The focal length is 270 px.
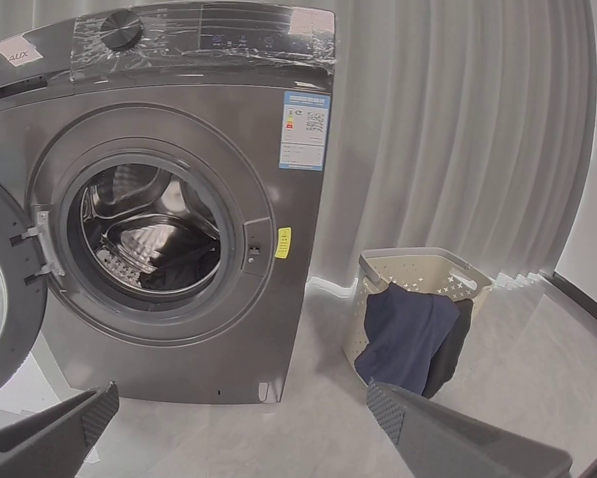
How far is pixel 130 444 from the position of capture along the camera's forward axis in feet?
1.42

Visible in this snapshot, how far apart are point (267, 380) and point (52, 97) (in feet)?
2.30

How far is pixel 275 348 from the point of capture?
1.747 feet

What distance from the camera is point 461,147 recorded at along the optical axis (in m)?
1.07

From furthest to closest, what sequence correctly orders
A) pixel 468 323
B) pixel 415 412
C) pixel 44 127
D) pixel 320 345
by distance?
pixel 320 345, pixel 468 323, pixel 44 127, pixel 415 412

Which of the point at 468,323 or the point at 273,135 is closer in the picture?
the point at 273,135

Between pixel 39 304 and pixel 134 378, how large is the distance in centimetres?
29.5

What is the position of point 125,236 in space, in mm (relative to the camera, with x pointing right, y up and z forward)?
(-499, 14, 662)

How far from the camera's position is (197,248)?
71.2 cm

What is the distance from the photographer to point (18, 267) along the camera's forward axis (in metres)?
0.28

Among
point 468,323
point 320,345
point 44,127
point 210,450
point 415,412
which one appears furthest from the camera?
point 320,345

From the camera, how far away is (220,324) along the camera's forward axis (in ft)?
1.58

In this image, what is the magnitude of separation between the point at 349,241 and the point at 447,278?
1.374 ft

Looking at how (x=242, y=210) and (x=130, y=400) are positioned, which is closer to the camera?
(x=242, y=210)

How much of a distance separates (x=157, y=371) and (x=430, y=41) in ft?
4.52

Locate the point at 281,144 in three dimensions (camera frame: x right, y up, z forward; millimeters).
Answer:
(-21, 136, 373)

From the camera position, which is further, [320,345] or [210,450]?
[320,345]

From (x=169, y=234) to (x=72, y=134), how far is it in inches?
16.74

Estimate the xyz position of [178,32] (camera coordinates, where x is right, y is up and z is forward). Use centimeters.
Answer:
(-14.2, 27.9, 27.6)

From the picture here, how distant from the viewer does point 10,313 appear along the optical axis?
26.8 cm

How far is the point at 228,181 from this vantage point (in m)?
0.39

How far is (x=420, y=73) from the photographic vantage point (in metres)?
0.91

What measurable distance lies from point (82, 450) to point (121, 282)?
0.53 metres
